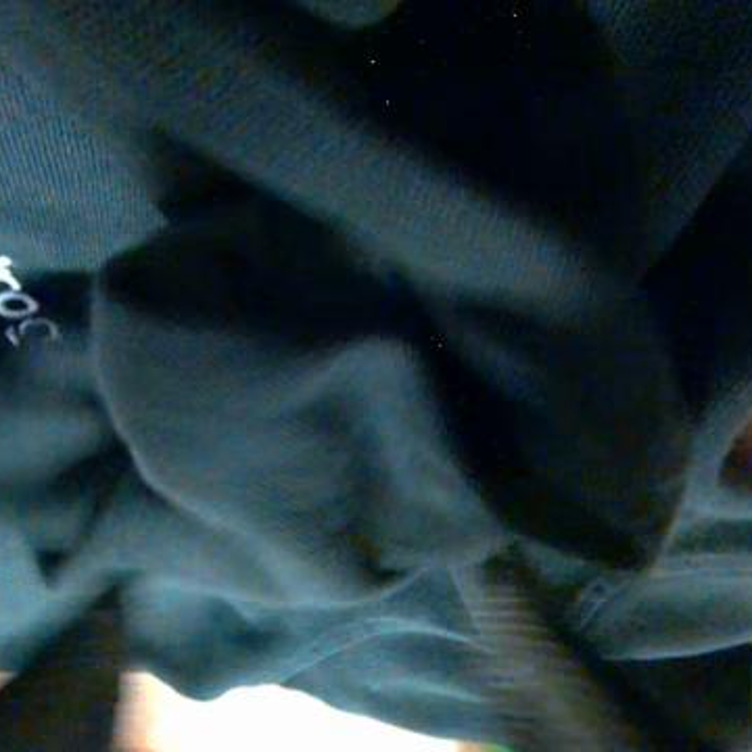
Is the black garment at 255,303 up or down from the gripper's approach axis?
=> Up
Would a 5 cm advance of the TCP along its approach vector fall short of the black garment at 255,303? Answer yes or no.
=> No
